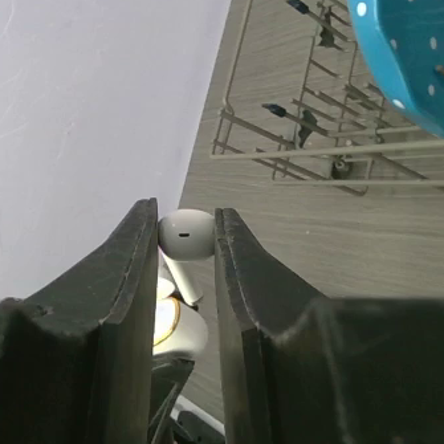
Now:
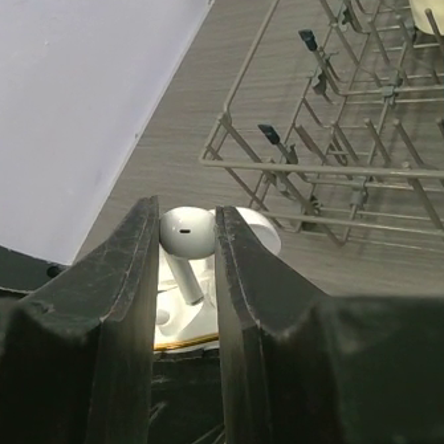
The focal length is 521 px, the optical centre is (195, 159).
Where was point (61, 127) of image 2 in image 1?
[133, 121]
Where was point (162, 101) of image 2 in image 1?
[214, 72]
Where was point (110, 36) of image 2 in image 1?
[154, 25]
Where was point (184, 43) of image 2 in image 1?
[226, 6]
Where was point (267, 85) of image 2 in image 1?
[297, 37]
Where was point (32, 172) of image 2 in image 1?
[119, 167]
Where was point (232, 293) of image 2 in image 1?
on the gripper
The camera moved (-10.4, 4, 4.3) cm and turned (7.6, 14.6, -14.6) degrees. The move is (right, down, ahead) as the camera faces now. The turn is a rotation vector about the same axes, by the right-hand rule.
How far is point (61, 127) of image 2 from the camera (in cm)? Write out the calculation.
Match in image 1: (133, 121)
Lens distortion: small
Without the rotation = (133, 121) rotated by (-7.6, -14.6, 14.6) degrees = (-4, 157)
Parallax in x = -4 - 61 = -65 px
Pixels from centre = -4 - 195 = -199 px
Depth = (focal length * move right - pixels from centre * move ahead) / parallax = (521 * (-10.4) - (-199) * 4.3) / (-65) = (-5418.4 - (-855.7)) / (-65) = -4562.7 / (-65) = 70.2 cm
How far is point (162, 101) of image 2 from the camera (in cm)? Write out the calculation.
Match in image 1: (214, 72)
Lens distortion: small
Without the rotation = (214, 72) rotated by (-7.6, -14.6, 14.6) degrees = (94, 131)
Parallax in x = 94 - 162 = -68 px
Pixels from centre = 94 - 195 = -101 px
Depth = (focal length * move right - pixels from centre * move ahead) / parallax = (521 * (-10.4) - (-101) * 4.3) / (-68) = (-5418.4 - (-434.3)) / (-68) = -4984.1 / (-68) = 73.3 cm
